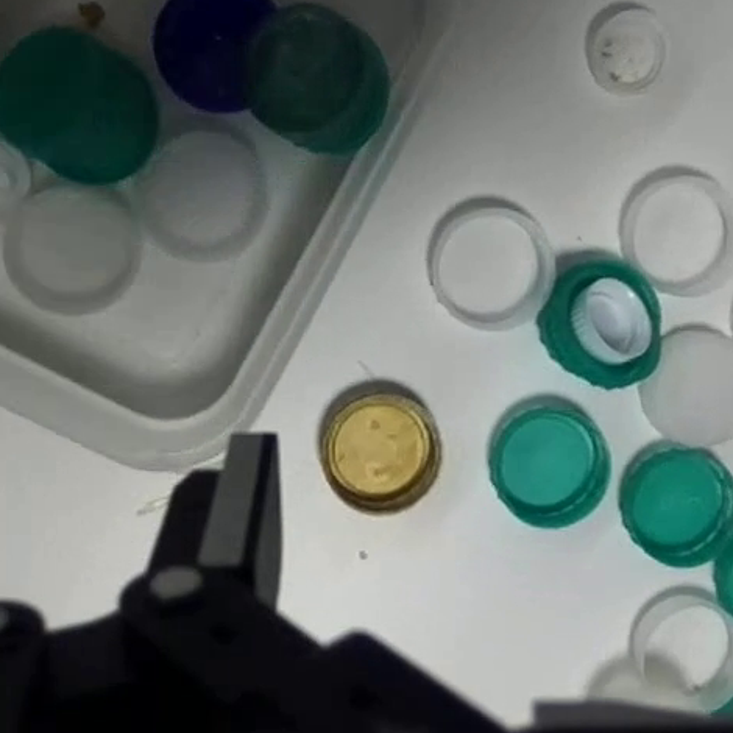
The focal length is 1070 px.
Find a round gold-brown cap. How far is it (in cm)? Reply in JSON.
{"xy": [381, 454], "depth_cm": 35.2}
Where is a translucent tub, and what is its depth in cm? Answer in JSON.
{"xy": [7, 387], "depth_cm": 33.3}
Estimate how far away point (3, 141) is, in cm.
31.8
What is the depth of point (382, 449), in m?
0.352
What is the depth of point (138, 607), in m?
0.111
